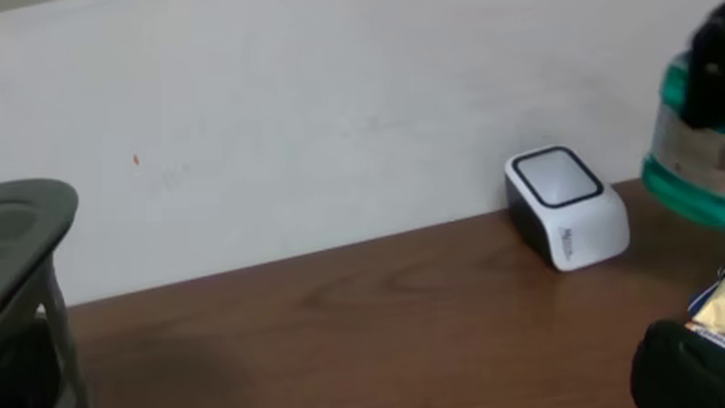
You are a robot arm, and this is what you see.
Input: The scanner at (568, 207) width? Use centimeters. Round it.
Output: Around 11 cm across.
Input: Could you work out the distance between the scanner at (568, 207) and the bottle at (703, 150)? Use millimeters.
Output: Around 216 mm.
